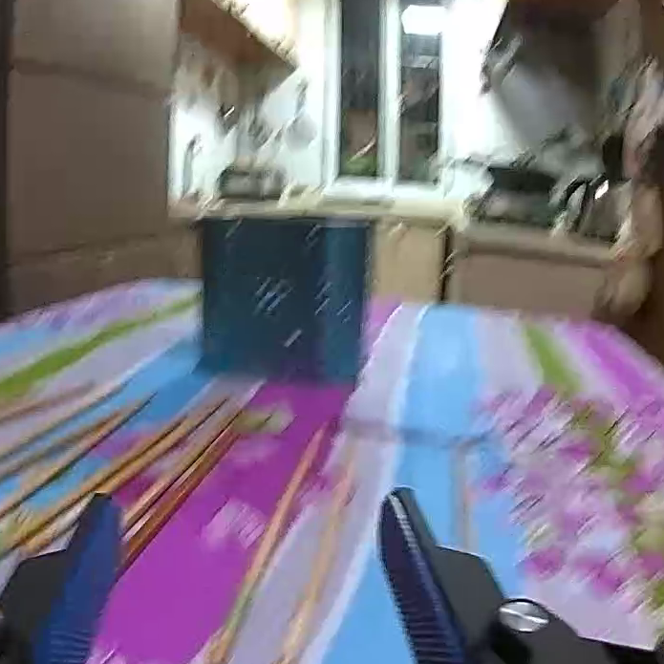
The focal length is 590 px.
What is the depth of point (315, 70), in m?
3.358
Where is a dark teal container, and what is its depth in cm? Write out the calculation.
Pixel: (283, 297)
Endpoints: (202, 293), (368, 302)
Apparent span = sqrt((368 - 202)^2 + (302 - 293)^2) = 166 px
True span: about 13.9 cm
Distance = focal length * true span / apparent span = 590 * 13.9 / 166 = 49.4 cm
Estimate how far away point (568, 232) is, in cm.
166.6
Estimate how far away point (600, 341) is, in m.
0.664
